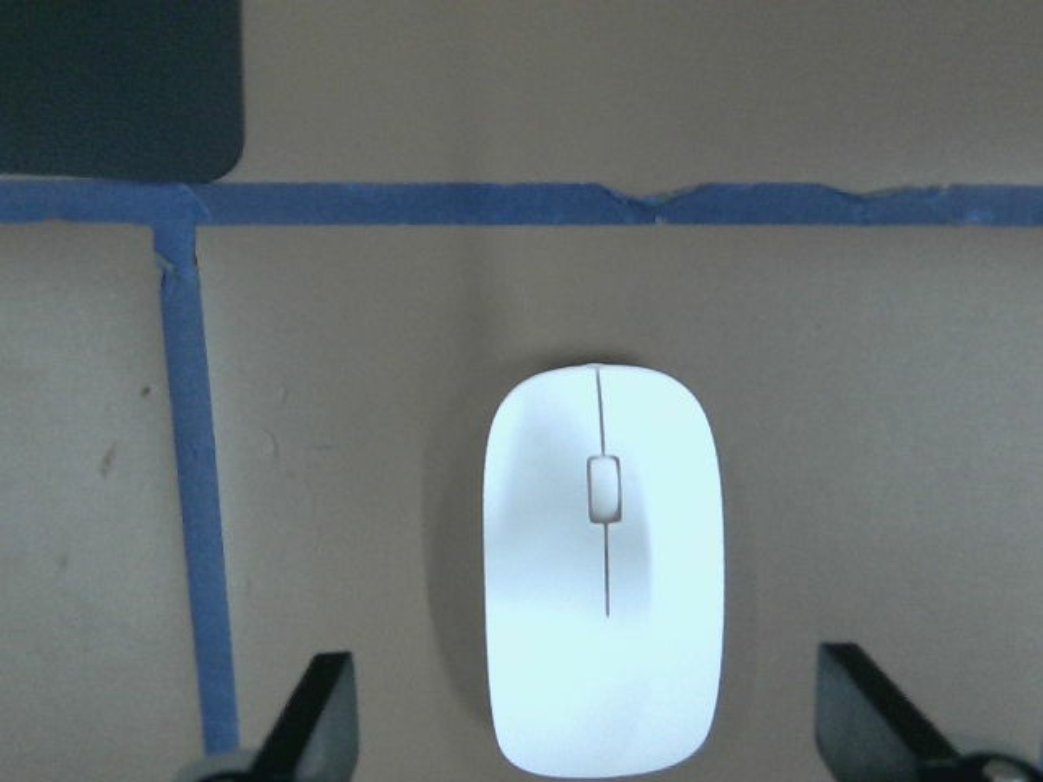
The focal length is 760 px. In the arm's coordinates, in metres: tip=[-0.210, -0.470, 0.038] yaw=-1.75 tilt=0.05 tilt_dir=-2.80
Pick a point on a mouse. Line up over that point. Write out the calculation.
Mouse: pixel (603, 512)
Where the gripper would land: (572, 619)
Offset right in the picture: about 0.008 m
Offset up in the picture: about 0.026 m
Picture right, in the arm's axes = (cos(yaw), sin(yaw)) = (cos(-1.75), sin(-1.75)) = (-0.178, -0.984)
Picture up, in the arm's axes = (-sin(yaw), cos(yaw)) = (0.984, -0.178)
Move = offset right * picture right + offset up * picture up = 0.008 * (-0.178, -0.984) + 0.026 * (0.984, -0.178) = (0.024, -0.013) m
Target = tip + move = (-0.210, -0.470) + (0.024, -0.013) = (-0.186, -0.483) m
Length of the move = sqrt(0.024^2 + (-0.013)^2) = 0.027 m
Lined up before moving (within 0.02 m)? 0.027 >= 0.02, so no
